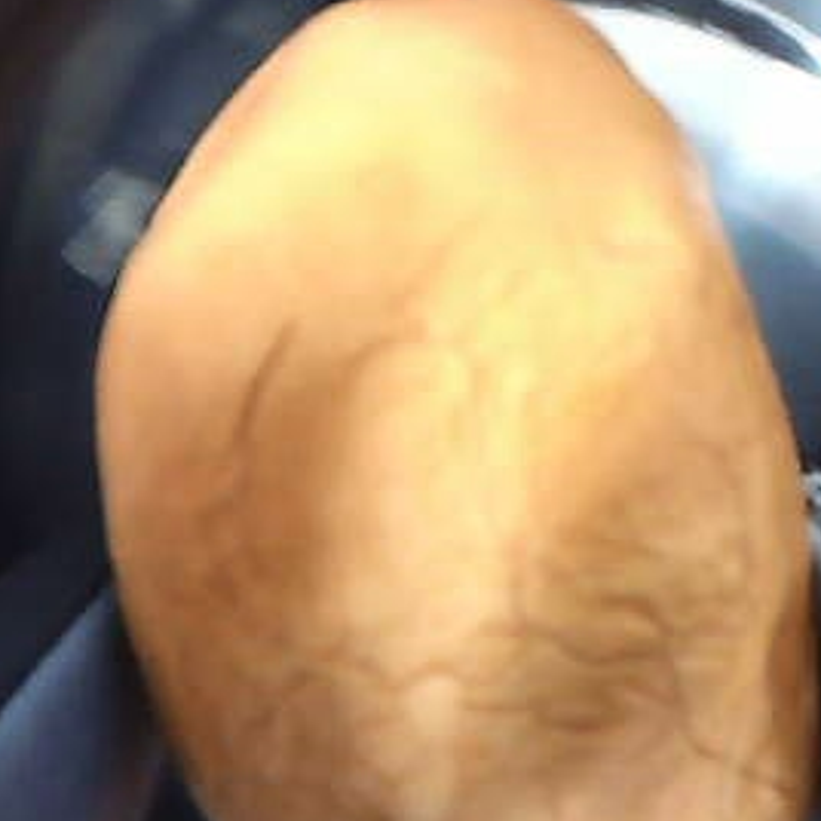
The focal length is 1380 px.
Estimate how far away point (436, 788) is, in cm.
8.6
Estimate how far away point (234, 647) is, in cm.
9.1
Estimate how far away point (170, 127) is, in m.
0.193
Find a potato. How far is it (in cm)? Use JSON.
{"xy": [454, 503], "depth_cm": 8.7}
